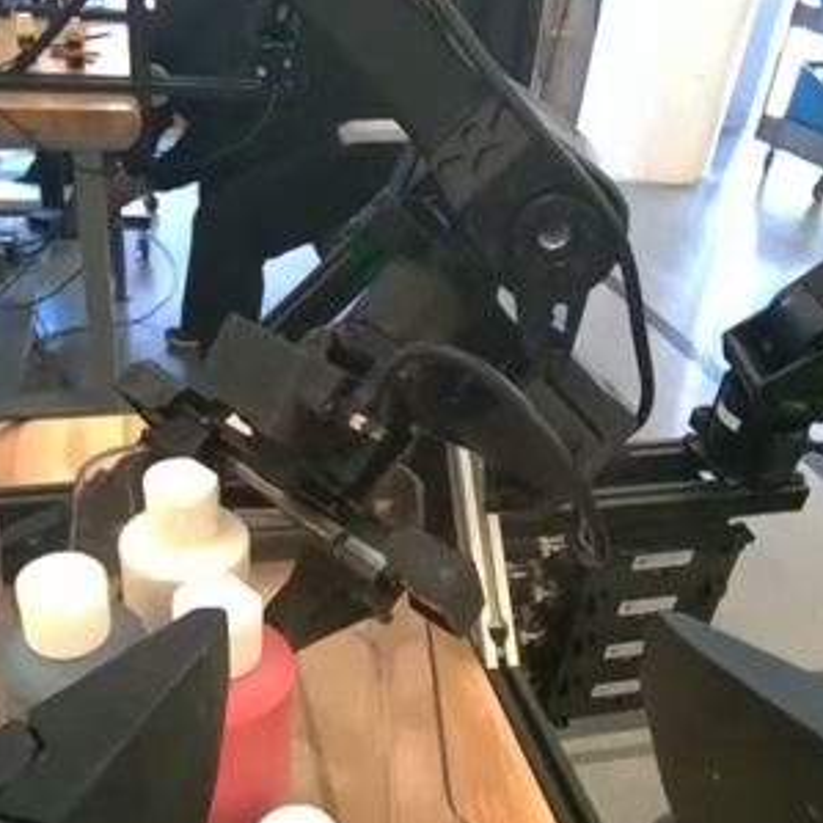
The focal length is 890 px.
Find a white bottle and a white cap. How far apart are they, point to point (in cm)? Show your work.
White bottle: pixel (188, 538), depth ≈ 30.1 cm
White cap: pixel (59, 587), depth ≈ 27.5 cm
Gap across the image ≈ 3.8 cm
Depth gap = 30.1 − 27.5 = 2.6 cm
Total distance = √(gap across the image² + depth gap²) = √(3.8² + 2.6²) = 4.6 cm
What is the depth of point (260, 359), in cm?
31.8
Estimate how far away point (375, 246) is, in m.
0.408
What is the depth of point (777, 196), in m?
4.591
